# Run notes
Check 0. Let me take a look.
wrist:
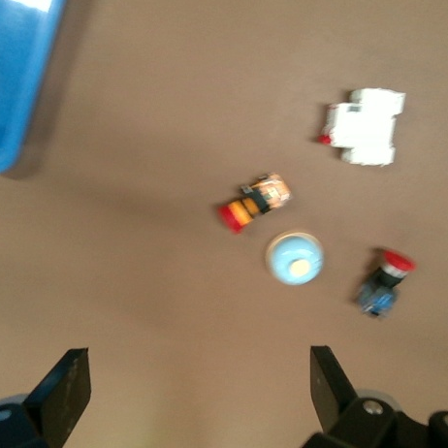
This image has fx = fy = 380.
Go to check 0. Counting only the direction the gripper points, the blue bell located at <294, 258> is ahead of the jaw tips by 262 millimetres.
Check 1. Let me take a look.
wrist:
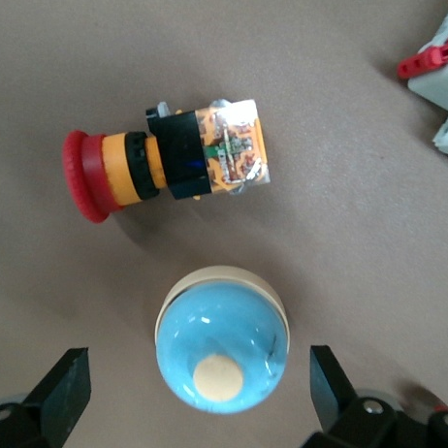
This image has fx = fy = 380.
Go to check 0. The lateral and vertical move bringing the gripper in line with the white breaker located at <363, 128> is 158 millimetres right and 125 millimetres up.
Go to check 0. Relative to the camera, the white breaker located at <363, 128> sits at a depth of 390 millimetres.
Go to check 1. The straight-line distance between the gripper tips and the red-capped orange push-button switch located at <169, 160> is 85 millimetres.
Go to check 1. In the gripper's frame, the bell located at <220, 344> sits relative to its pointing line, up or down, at 11 millimetres up.
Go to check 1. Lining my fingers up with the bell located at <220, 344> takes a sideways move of 9 millimetres right.
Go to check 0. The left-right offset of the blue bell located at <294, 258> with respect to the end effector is 93 millimetres right.
